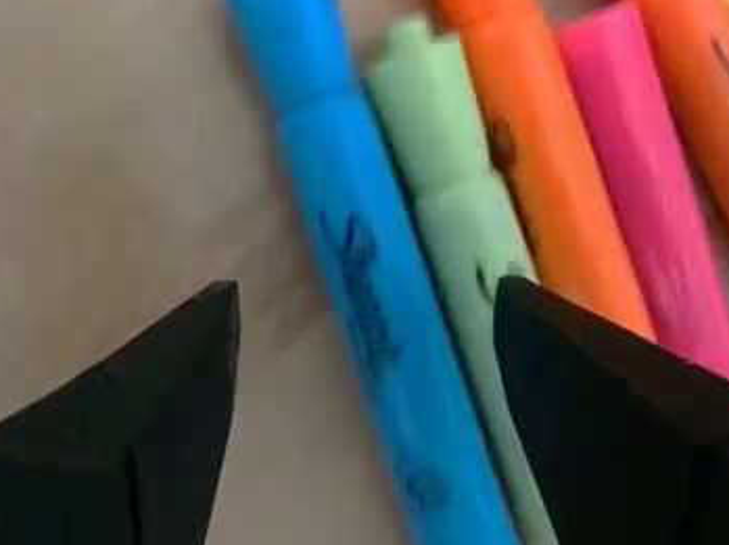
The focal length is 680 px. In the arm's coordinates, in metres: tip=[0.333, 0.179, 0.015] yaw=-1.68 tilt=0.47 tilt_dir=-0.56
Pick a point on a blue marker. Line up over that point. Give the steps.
Blue marker: pixel (354, 262)
Where the gripper would land: (336, 296)
Gap right in the image ≈ 0.003 m
Gap up in the image ≈ 0.006 m
Image right, in the arm's axes = (cos(yaw), sin(yaw)) = (cos(-1.68), sin(-1.68)) = (-0.109, -0.994)
Image up, in the arm's axes = (-sin(yaw), cos(yaw)) = (0.994, -0.109)
Move = gap right * image right + gap up * image up = 0.003 * (-0.109, -0.994) + 0.006 * (0.994, -0.109) = (0.006, -0.004) m
Goal = tip + move = (0.333, 0.179) + (0.006, -0.004) = (0.339, 0.175) m
Length of the move = sqrt(0.006^2 + (-0.004)^2) = 0.007 m
Lined up to begin with (within 0.02 m)? 0.007 < 0.02, so yes
